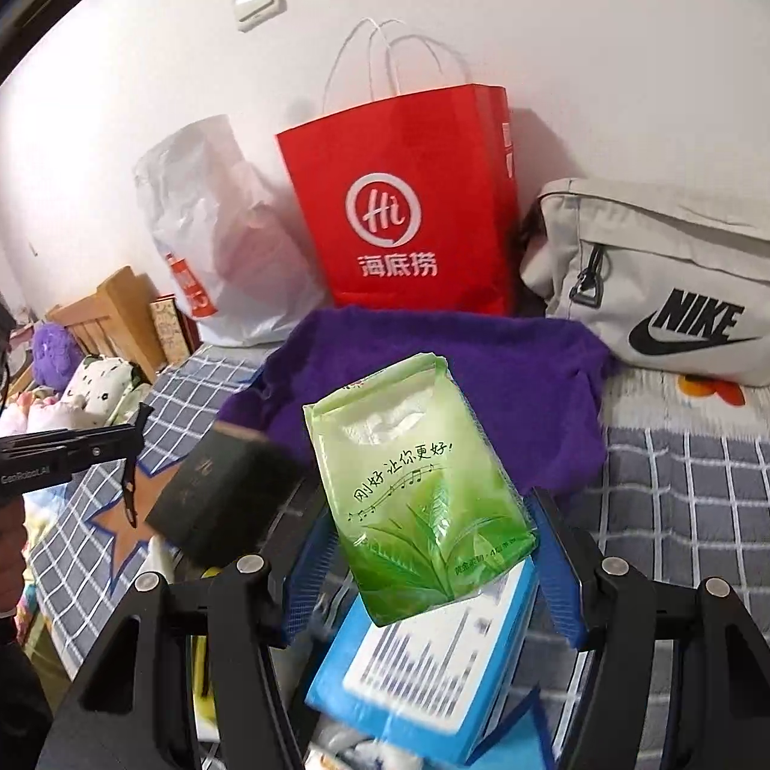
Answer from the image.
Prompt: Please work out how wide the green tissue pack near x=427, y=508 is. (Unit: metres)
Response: 0.048 m

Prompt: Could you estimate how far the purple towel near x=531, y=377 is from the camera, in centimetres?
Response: 34.6 cm

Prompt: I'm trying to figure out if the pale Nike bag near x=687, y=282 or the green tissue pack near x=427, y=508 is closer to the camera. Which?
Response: the green tissue pack

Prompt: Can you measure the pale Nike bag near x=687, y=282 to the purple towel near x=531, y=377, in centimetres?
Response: 18.1 cm

